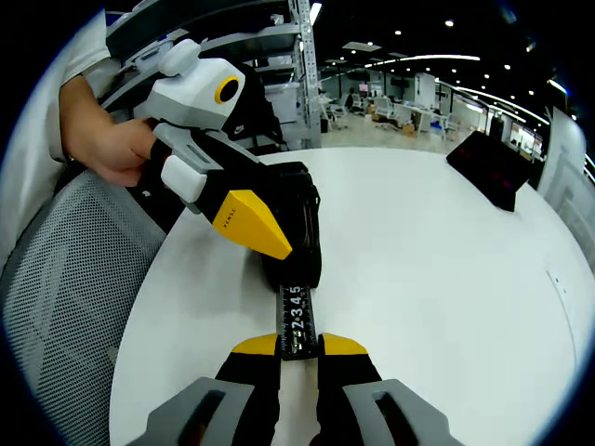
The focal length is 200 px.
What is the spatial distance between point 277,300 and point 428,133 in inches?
190.04

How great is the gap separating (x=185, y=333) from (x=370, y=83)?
611.1cm

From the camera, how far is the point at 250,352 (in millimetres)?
79

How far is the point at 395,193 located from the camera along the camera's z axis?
26.9 cm

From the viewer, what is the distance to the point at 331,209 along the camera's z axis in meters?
0.251

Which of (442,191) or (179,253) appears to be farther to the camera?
(442,191)

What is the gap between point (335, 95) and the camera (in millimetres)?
4344

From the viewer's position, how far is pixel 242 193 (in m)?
0.113

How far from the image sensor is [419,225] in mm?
212

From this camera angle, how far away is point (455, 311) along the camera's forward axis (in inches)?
4.95

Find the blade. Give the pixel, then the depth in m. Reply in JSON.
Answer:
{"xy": [296, 317], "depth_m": 0.129}

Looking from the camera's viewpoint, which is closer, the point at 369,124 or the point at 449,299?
the point at 449,299

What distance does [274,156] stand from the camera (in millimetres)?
442

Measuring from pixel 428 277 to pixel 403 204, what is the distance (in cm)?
12.3

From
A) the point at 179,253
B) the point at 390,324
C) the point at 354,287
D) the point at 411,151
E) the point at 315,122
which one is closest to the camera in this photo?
the point at 390,324

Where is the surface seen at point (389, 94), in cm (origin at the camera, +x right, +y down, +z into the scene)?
(249.1, -398.4, 405.1)

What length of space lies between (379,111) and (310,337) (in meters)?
5.057

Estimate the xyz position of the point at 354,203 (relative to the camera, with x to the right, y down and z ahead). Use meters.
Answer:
(0.073, -0.045, 0.256)
